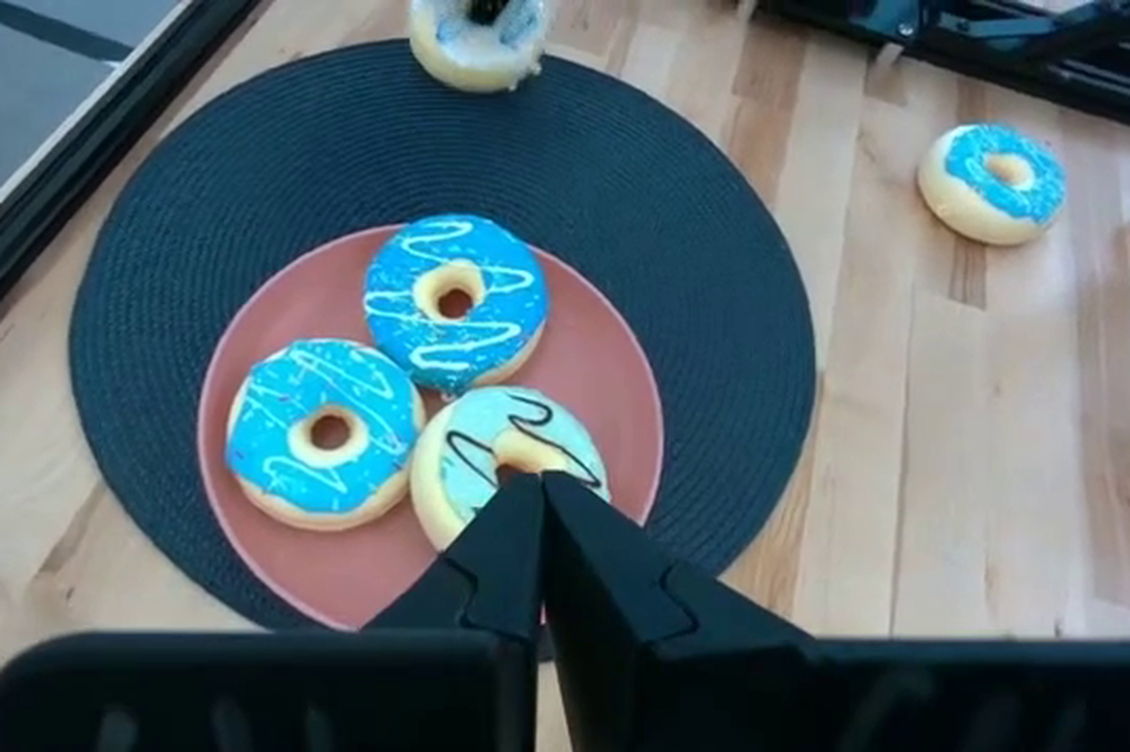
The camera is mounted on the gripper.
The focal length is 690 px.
Q1. Could you tell me the width of the blue-iced donut at x=450, y=254?
A1. ~0.084 metres

Q2. What is the depth value of the small blue sprinkled donut at x=991, y=176?
A2. ~0.405 metres

Q3. Which of the two, the blue-iced donut at x=450, y=254 or the pink plate at x=339, y=573, is further from the camera?
A3. the blue-iced donut

